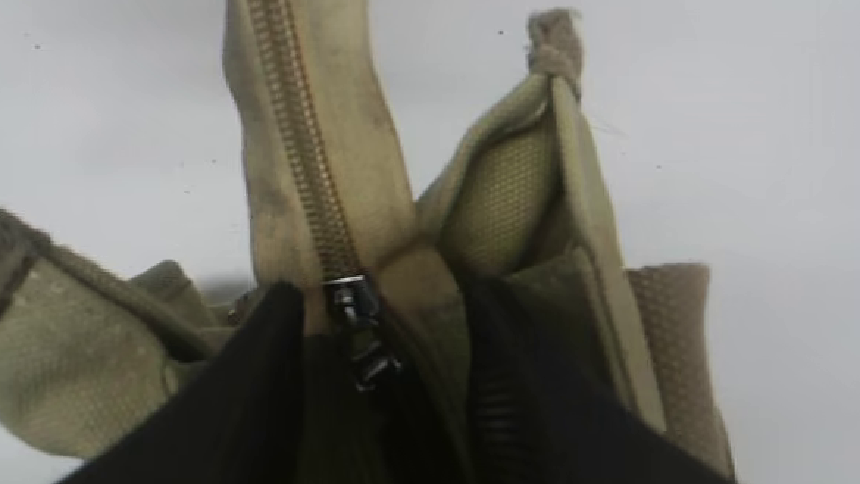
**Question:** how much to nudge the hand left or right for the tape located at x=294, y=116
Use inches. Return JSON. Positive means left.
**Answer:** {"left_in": 0.5}

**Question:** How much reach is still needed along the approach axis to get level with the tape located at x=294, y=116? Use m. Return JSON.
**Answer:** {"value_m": 0.008}

